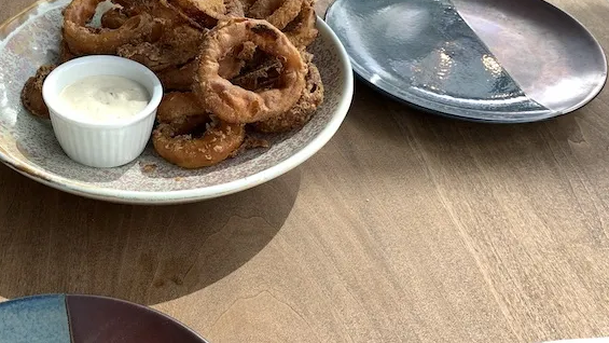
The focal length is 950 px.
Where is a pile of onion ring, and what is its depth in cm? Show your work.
Pixel: (203, 52)
Edge pixels: (65, 15), (321, 84)
Apparent size = √((321 − 65)² + (84 − 15)²) = 265 px
Real size ≈ 18.2 cm
Depth = focal length × real size / apparent size = 950 × 18.2 / 265 = 65.2 cm
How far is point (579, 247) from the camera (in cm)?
58.1
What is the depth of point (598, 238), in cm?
58.6
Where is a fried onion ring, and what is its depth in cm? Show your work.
Pixel: (236, 95)
Edge pixels: (196, 73), (305, 72)
Apparent size = √((305 − 196)² + (73 − 72)²) = 109 px
Real size ≈ 7.0 cm
Depth = focal length × real size / apparent size = 950 × 7.0 / 109 = 61.0 cm
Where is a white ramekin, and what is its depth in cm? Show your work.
Pixel: (101, 133)
Edge pixels: (74, 58), (126, 163)
Apparent size = √((126 − 74)² + (163 − 58)²) = 117 px
Real size ≈ 7.5 cm
Depth = focal length × real size / apparent size = 950 × 7.5 / 117 = 60.9 cm
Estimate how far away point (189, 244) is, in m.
0.59
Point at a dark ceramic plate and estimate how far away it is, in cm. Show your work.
Pixel: (467, 46)
Edge pixels: (327, 16), (605, 79)
Apparent size = √((605 − 327)² + (79 − 16)²) = 285 px
Real size ≈ 21.8 cm
Depth = focal length × real size / apparent size = 950 × 21.8 / 285 = 72.7 cm
